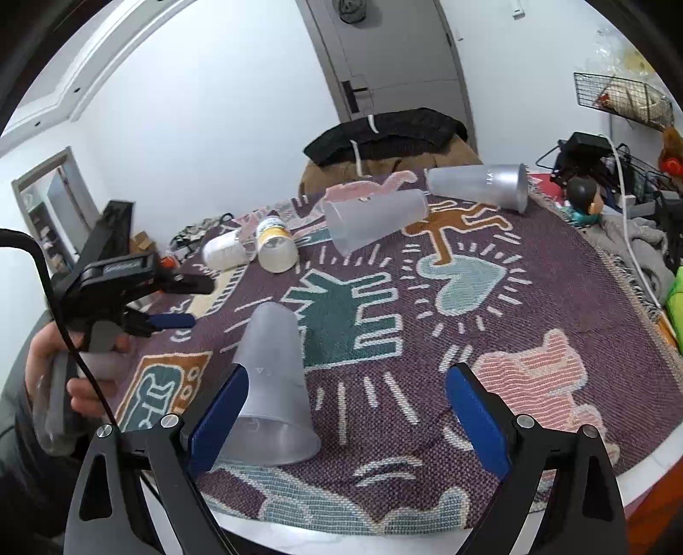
Input: Estimate the camera's range to the spot at pixel 187,298. Roughly is fine.
Output: 46 cm.
Input: is the spot at pixel 342,133 further away than 50 cm from cam
(Y/N)
Output: Y.
Input: Estimate the real-world distance between the spot at pixel 181,258 and the spot at pixel 400,237. Roughly is fine.
Output: 221 cm.
